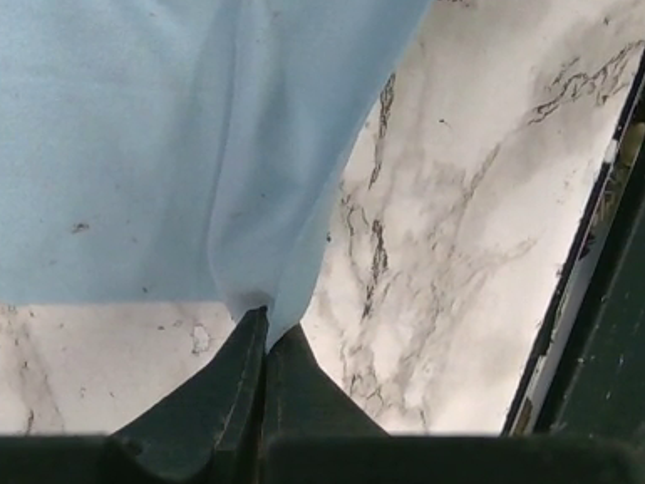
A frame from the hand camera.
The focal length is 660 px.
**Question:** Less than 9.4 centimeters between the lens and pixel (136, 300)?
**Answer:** No

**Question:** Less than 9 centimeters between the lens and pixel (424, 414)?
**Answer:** No

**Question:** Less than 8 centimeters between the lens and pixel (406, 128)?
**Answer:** No

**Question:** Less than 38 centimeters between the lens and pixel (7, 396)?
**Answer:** Yes

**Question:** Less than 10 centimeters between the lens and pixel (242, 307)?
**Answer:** No

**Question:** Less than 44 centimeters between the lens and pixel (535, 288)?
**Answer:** Yes

